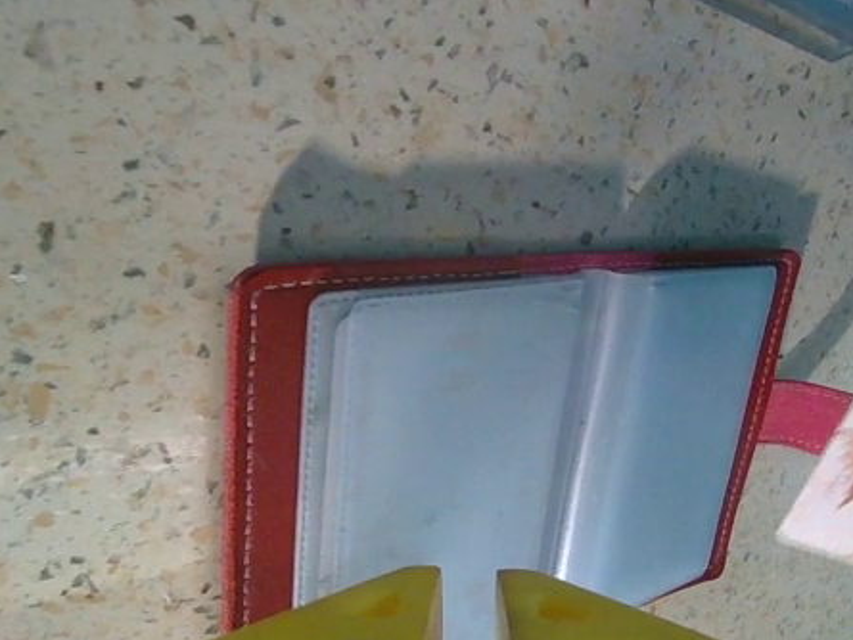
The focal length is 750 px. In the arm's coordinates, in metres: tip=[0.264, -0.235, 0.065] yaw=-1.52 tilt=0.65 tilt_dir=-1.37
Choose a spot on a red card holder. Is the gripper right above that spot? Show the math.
Red card holder: at (269, 311)
Spot straight below the gripper: (304, 451)
Offset right in the image ≈ -0.004 m
Offset up in the image ≈ 0.026 m
Image right, in the arm's axes = (cos(yaw), sin(yaw)) = (cos(-1.52), sin(-1.52)) = (0.051, -0.999)
Image up, in the arm's axes = (-sin(yaw), cos(yaw)) = (0.999, 0.051)
Move = offset right × image right + offset up × image up = -0.004 × (0.051, -0.999) + 0.026 × (0.999, 0.051) = (0.026, 0.005) m
Target = tip + move = (0.264, -0.235) + (0.026, 0.005) = (0.290, -0.230) m
Length of the move = √(0.026² + 0.005²) = 0.026 m
Lined up (within 0.02 m)? 0.026 ≥ 0.02, so no
